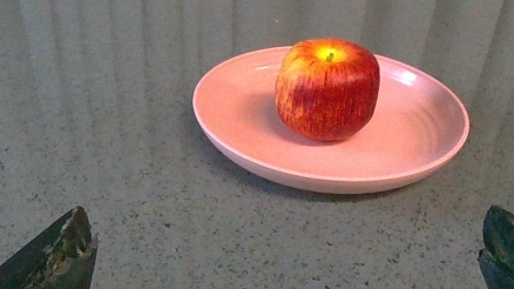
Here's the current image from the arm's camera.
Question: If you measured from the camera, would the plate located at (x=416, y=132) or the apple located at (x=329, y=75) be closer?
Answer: the apple

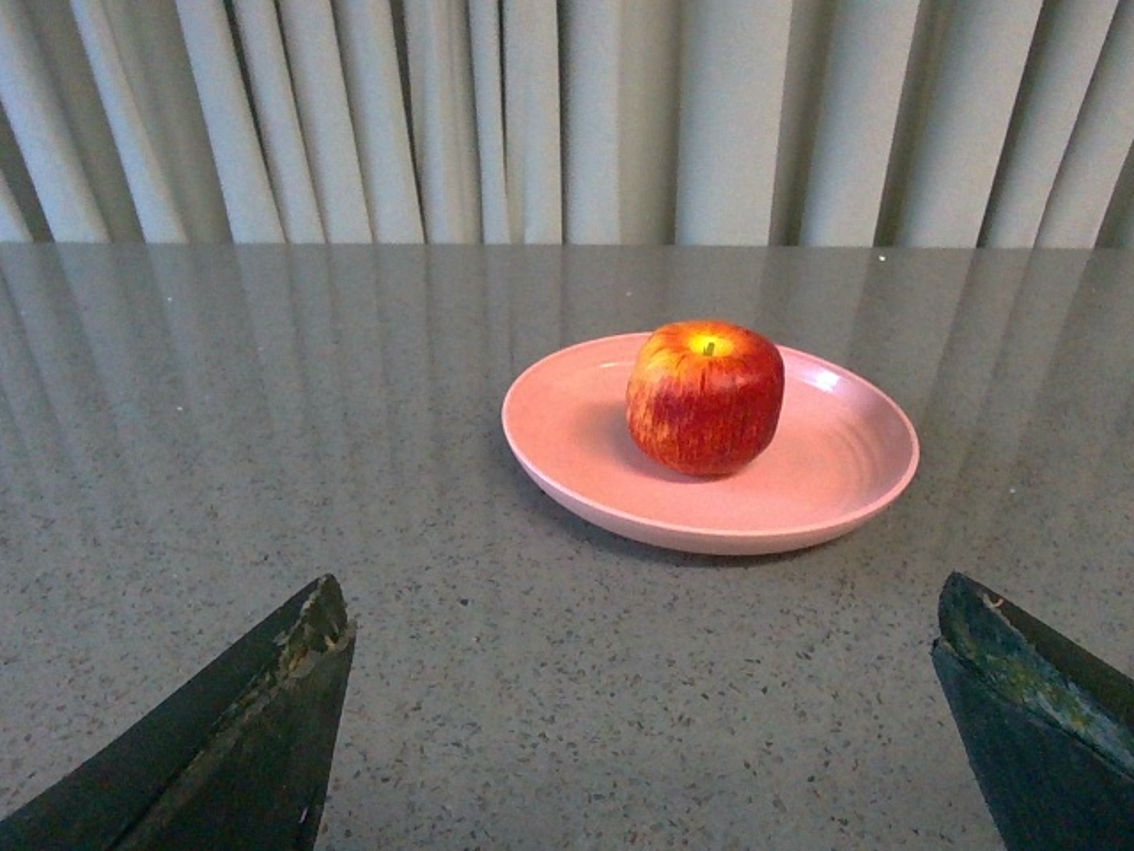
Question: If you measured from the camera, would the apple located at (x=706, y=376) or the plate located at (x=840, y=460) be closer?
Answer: the apple

